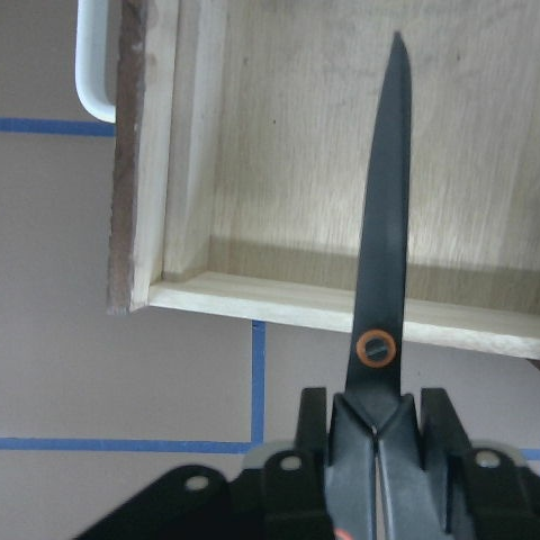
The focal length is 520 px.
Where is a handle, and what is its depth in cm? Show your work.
Position in the image: (90, 45)
Opposite edges: (75, 62), (104, 60)
Size in pixels = √((104 − 75)² + (62 − 60)²) = 29 px
Real size ≈ 1.3 cm
Distance from the camera = focal length × real size ÷ size in pixels = 520 × 1.3 ÷ 29 = 23.3 cm
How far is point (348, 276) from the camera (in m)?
0.27
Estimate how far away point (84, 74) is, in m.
0.24
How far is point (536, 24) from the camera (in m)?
0.25
